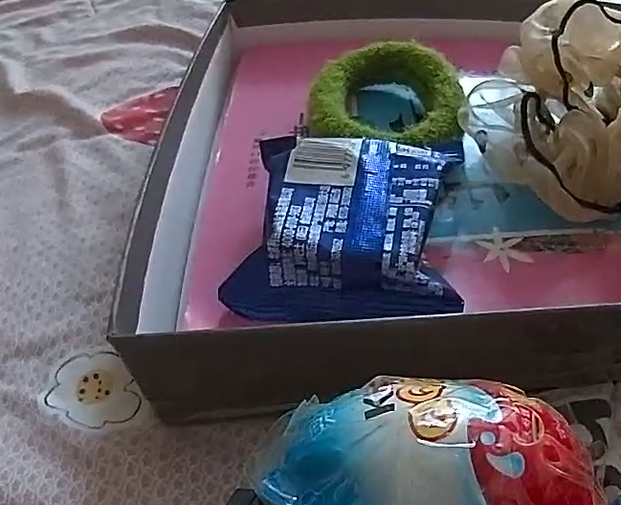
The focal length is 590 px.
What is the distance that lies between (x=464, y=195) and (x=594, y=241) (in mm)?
51

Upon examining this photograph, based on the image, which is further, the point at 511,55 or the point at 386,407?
the point at 511,55

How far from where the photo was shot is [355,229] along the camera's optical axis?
0.169 meters

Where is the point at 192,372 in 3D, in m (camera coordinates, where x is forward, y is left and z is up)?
(0.146, 0.030, -0.029)

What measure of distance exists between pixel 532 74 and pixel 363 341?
127 mm

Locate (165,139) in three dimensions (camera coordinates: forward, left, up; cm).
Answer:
(20.8, 5.3, 4.1)

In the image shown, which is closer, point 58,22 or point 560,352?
point 560,352

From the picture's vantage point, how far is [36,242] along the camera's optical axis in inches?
8.60

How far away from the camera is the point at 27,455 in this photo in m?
0.149

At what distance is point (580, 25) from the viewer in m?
0.203

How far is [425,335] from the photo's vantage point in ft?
0.455

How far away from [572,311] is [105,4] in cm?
40.2

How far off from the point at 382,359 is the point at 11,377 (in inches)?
4.72

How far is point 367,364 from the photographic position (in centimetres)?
14.5

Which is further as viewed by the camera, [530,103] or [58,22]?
[58,22]

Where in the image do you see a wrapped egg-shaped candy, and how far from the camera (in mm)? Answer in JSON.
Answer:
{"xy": [432, 503], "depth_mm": 91}

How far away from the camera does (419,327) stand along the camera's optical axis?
13.6 centimetres

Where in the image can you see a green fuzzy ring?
(383, 91)

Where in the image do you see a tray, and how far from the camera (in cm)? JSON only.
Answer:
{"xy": [512, 348], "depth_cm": 14.2}

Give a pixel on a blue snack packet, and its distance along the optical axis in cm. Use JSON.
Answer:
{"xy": [351, 223], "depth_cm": 17.0}

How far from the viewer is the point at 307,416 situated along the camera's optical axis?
0.374 feet
